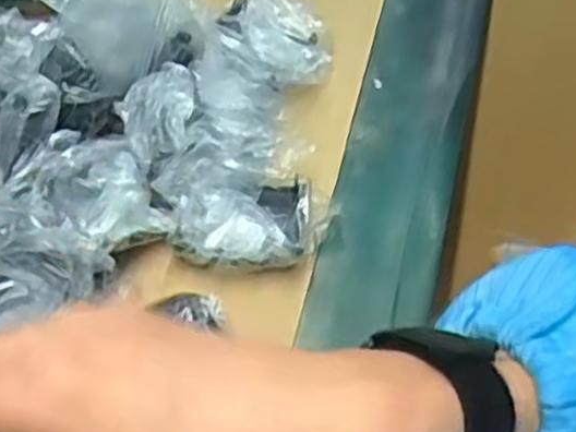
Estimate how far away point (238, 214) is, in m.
0.413
